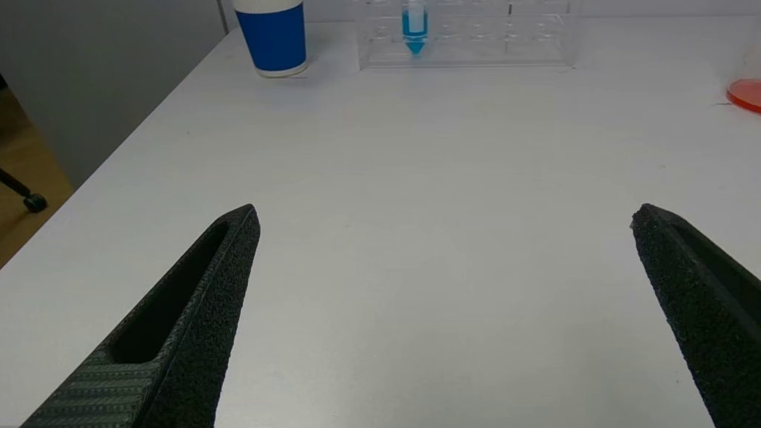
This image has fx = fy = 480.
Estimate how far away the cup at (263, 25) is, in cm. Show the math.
True size: about 6.7 cm
Opposite edges: (240, 28), (304, 21)
Size in pixels = sqrt((304 - 240)^2 + (28 - 21)^2) = 64 px
Depth = focal length * true size / size in pixels = 480 * 6.7 / 64 = 50.2 cm
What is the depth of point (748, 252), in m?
0.297
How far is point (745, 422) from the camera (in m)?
0.078
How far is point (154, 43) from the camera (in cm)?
74.3
